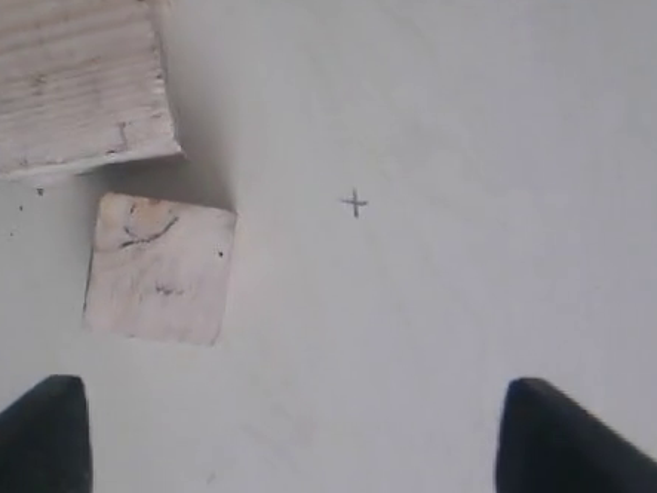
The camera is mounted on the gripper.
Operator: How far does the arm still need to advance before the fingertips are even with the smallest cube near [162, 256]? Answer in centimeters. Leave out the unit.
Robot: 8.7
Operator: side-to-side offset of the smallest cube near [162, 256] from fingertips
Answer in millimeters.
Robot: 35 to the left
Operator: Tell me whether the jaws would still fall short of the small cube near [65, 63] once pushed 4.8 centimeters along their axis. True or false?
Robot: true
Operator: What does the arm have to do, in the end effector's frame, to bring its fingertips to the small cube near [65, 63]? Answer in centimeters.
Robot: 5.9 to the left, then 4.4 up, then 9.7 forward
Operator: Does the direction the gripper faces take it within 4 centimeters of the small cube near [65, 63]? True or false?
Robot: false
